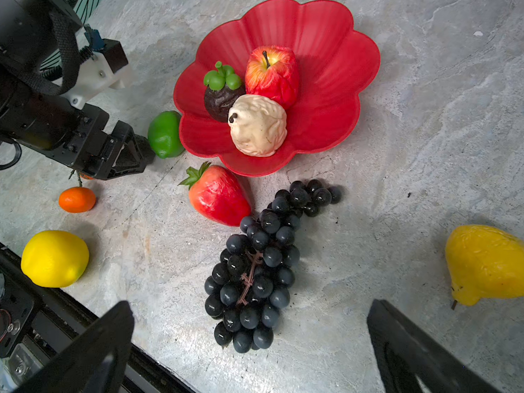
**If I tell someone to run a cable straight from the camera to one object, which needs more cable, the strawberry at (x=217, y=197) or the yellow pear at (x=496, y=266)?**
the strawberry

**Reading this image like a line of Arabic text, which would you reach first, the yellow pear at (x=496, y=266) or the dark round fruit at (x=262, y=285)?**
the yellow pear

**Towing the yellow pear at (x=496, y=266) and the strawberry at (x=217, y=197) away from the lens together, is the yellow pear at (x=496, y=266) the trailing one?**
yes

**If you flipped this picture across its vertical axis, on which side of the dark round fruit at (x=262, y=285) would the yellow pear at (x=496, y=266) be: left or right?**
left

